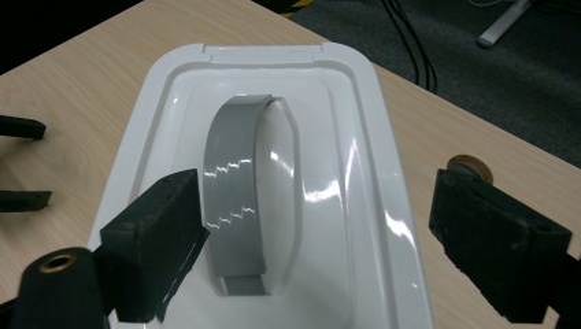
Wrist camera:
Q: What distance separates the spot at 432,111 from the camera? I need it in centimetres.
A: 37.1 centimetres or so.
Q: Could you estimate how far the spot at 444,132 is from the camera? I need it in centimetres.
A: It's 35.4 centimetres away.
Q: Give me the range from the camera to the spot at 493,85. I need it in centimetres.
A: I'd estimate 129.5 centimetres.
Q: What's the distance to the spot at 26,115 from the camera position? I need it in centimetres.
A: 35.9 centimetres or so.
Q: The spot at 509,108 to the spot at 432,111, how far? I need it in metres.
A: Estimated: 1.142 metres.
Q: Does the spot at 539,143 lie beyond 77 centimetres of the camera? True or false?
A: true
